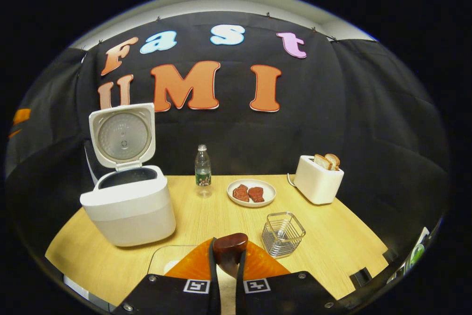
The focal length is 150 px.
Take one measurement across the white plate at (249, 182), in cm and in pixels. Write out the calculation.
Physical size: about 19.5 cm
Opposite edges: (227, 193), (276, 193)
Size in the image = 276 - 227 = 49 px
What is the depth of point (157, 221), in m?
0.304
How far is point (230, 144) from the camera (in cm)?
74.9
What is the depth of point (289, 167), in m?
0.813
